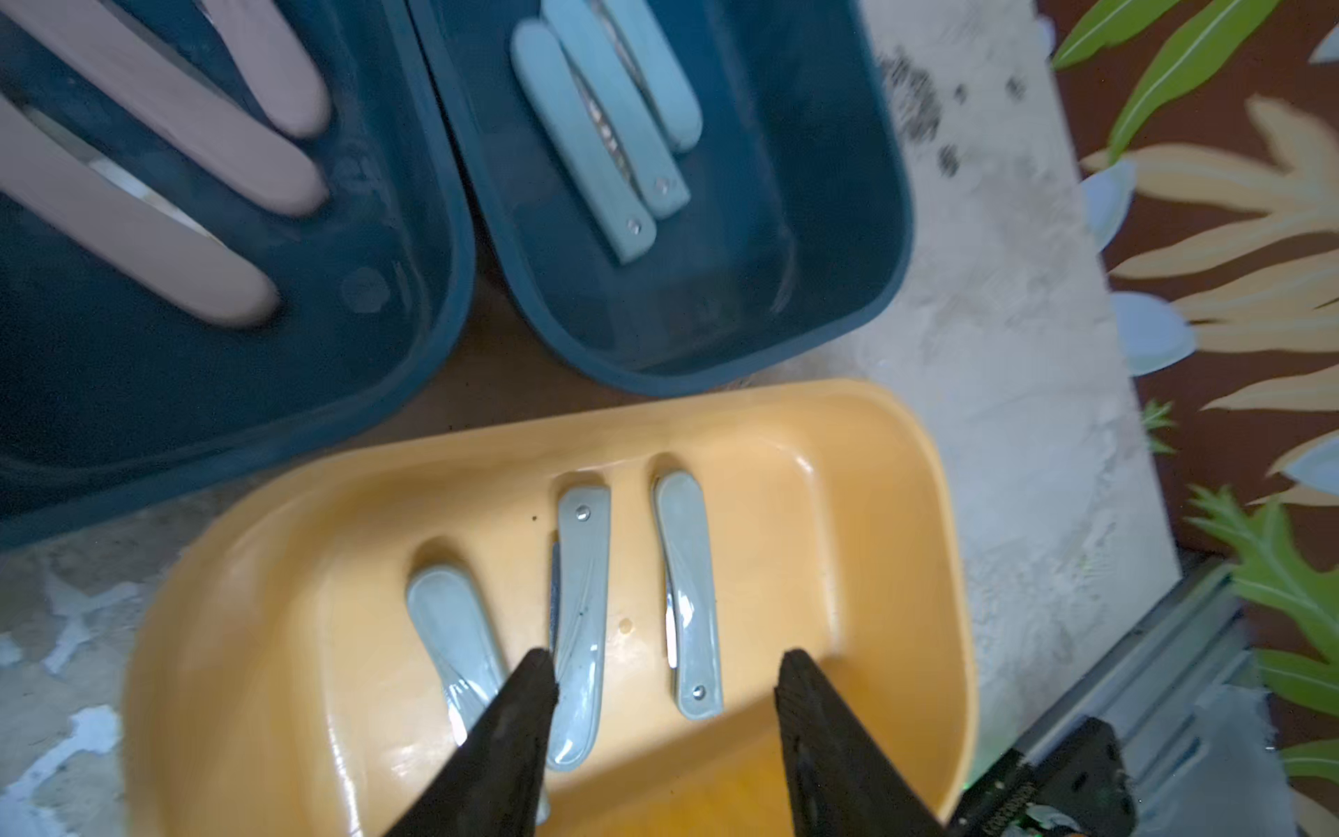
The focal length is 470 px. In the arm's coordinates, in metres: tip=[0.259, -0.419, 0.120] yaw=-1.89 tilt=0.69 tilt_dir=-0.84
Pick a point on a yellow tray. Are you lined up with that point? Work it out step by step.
Yellow tray: pixel (937, 520)
Where the gripper would land, going straight down: (574, 580)
Error right in the image ≈ 0.133 m
Error up in the image ≈ 0.021 m
Image right, in the arm's axes = (cos(yaw), sin(yaw)) = (cos(-1.89), sin(-1.89)) = (-0.314, -0.949)
Image up, in the arm's axes = (-sin(yaw), cos(yaw)) = (0.949, -0.314)
Move = error right × image right + error up × image up = 0.133 × (-0.314, -0.949) + 0.021 × (0.949, -0.314) = (-0.022, -0.133) m
Goal = tip + move = (0.259, -0.419) + (-0.022, -0.133) = (0.237, -0.552) m
Distance to move = √((-0.022)² + (-0.133)²) = 0.135 m
Lined up (within 0.02 m)? 0.135 ≥ 0.02, so no
